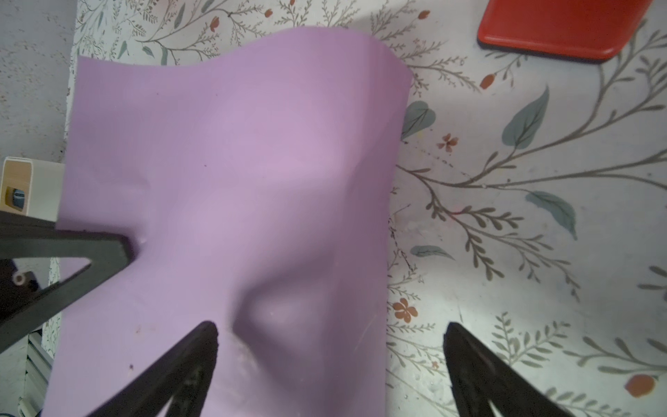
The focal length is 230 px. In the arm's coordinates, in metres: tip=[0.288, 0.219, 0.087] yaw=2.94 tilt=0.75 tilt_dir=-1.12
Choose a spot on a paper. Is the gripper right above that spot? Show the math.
Paper: at (230, 160)
Going straight down, the gripper lands at: (381, 293)
Gap right in the picture: about -0.042 m
Gap up in the picture: about 0.069 m
Picture right, in the arm's axes = (cos(yaw), sin(yaw)) = (cos(2.94), sin(2.94)) = (-0.980, 0.200)
Picture up, in the arm's axes = (-sin(yaw), cos(yaw)) = (-0.200, -0.980)
Move = gap right * picture right + gap up * picture up = -0.042 * (-0.980, 0.200) + 0.069 * (-0.200, -0.980) = (0.027, -0.076) m
New position = tip + move = (0.288, 0.219) + (0.027, -0.076) = (0.315, 0.143) m
Distance to move = sqrt(0.027^2 + (-0.076)^2) = 0.081 m
Lined up (within 0.02 m)? 0.081 >= 0.02, so no
